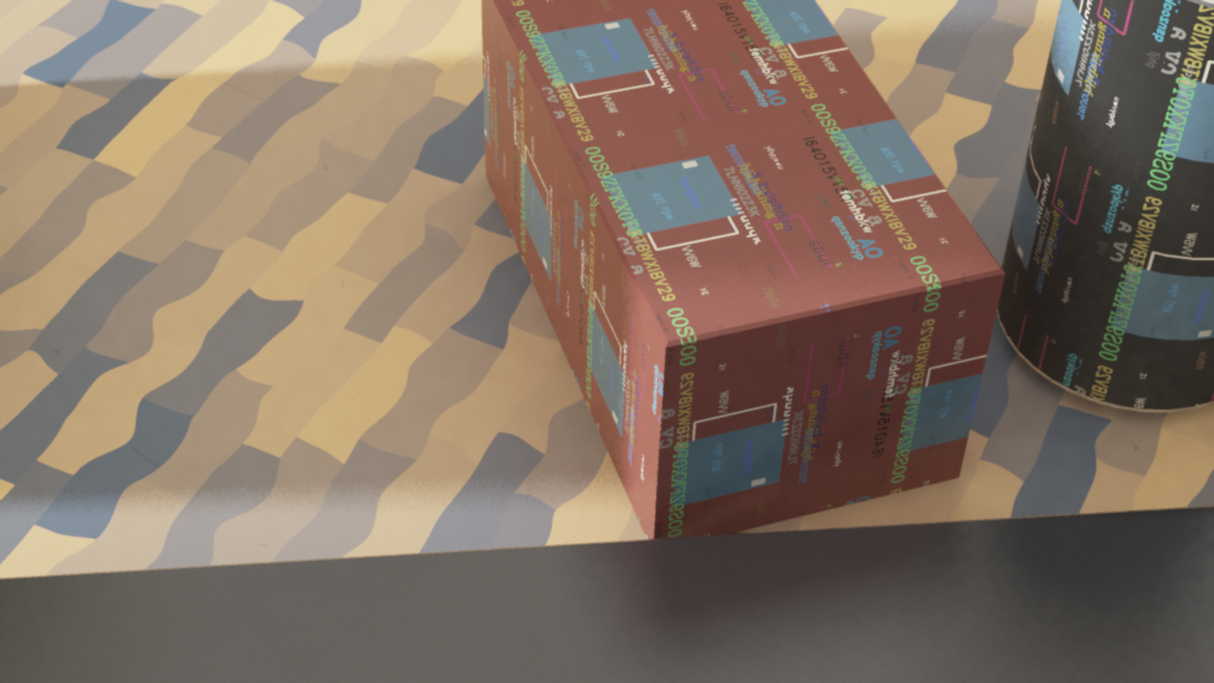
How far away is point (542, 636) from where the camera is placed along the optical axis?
40.5cm

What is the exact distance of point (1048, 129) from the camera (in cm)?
44.0

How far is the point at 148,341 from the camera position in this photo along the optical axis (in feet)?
1.575

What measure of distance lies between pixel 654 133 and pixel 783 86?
35 millimetres

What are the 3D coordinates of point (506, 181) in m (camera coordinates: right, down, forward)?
(-0.026, -0.041, 0.502)

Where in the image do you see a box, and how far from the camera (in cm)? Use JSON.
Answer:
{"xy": [735, 254], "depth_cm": 40.9}

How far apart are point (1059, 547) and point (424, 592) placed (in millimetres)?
137

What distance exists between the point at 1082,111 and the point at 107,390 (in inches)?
9.21

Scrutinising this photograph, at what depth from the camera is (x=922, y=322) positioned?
1.347ft

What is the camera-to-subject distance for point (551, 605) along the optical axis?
410 millimetres

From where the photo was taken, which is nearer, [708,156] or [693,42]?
[708,156]

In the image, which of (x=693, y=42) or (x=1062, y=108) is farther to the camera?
(x=693, y=42)

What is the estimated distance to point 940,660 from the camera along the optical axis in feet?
1.321

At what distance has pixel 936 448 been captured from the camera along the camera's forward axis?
44.3 cm

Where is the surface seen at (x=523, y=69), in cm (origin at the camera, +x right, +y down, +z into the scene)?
(-2.0, -6.3, 45.9)

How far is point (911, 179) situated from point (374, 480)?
0.456 ft

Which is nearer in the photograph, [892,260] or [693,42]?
[892,260]

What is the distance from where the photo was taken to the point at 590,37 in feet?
1.518
